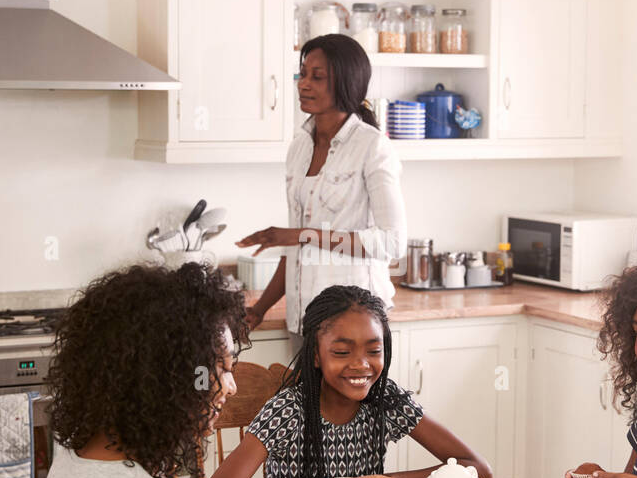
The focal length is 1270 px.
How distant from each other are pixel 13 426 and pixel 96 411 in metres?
1.92

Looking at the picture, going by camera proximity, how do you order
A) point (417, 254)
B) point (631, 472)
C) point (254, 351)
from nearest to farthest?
point (631, 472) < point (254, 351) < point (417, 254)

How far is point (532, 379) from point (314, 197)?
45.8 inches

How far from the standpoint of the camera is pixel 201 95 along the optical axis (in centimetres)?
397

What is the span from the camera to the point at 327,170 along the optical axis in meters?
3.50

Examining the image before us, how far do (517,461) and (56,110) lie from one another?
75.3 inches

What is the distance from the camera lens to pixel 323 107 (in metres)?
3.46

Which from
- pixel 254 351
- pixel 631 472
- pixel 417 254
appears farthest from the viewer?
pixel 417 254

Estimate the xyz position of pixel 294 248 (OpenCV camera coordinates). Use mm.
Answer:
(-67, 27, 3564)

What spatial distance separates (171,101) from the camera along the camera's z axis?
12.8 feet

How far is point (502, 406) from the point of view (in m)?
4.22

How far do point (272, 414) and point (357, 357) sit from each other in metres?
0.20

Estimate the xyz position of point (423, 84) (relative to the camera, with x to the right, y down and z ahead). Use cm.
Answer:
(38, -55, 460)

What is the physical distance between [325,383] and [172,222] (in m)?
1.80

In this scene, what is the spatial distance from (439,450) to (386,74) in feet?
7.17

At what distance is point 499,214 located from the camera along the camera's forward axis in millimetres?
4828

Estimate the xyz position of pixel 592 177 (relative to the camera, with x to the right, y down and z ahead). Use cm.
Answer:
(104, -23, 483)

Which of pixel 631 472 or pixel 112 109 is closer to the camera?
pixel 631 472

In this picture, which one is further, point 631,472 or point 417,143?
point 417,143

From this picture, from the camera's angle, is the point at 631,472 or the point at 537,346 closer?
the point at 631,472

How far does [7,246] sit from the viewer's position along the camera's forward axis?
13.2 feet

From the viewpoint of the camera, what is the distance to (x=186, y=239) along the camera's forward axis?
13.6ft

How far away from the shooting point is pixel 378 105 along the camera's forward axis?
4329mm
